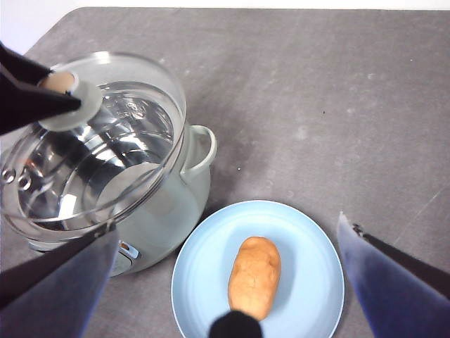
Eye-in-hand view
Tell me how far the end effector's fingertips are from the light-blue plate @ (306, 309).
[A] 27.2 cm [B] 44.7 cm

A

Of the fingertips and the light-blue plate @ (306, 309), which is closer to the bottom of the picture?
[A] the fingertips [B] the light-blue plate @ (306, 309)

B

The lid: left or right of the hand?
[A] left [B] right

A

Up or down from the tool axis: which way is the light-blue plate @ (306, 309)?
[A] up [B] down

B

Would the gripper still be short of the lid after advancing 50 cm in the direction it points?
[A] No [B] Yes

A

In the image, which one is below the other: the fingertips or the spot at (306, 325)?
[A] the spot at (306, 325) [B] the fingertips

A

